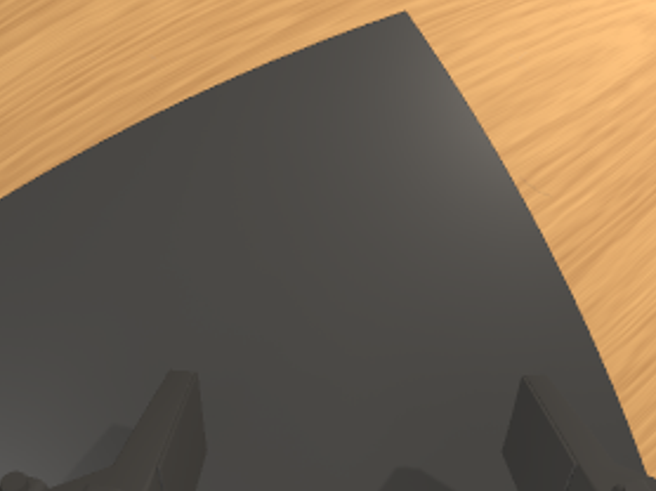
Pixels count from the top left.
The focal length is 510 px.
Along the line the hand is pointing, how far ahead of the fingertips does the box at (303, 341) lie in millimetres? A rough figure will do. ~18mm
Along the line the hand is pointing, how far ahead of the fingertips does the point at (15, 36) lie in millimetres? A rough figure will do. ~82mm
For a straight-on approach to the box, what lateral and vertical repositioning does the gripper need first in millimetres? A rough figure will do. left by 13mm and up by 10mm
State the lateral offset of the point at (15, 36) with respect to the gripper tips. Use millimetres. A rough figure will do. left by 123mm
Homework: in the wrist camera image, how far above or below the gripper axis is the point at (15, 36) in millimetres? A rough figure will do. up by 95mm
